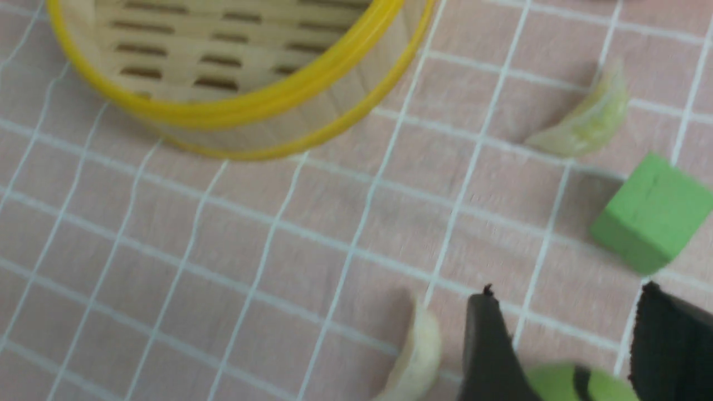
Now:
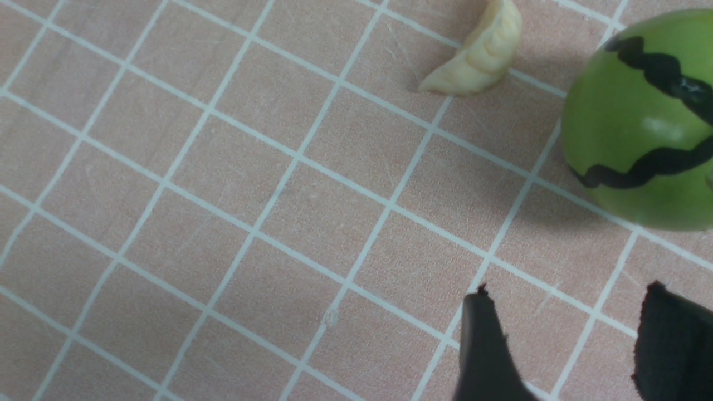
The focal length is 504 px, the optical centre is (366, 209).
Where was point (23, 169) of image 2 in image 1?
out of view
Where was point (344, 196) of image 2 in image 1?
out of view
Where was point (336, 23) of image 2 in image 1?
[294, 334]
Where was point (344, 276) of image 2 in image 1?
out of view
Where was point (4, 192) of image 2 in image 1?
out of view
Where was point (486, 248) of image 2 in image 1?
out of view
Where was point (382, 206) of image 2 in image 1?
out of view
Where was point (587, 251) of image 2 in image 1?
out of view
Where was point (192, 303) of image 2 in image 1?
out of view
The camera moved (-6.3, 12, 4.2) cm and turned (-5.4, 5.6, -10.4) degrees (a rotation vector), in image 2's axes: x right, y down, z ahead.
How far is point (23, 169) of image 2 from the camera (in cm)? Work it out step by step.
Same point in image 1: out of view, so can't triangulate
Depth by eye: about 24.0 cm
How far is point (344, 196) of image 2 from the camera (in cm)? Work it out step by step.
Same point in image 1: out of view, so can't triangulate
Depth by eye: about 22.6 cm
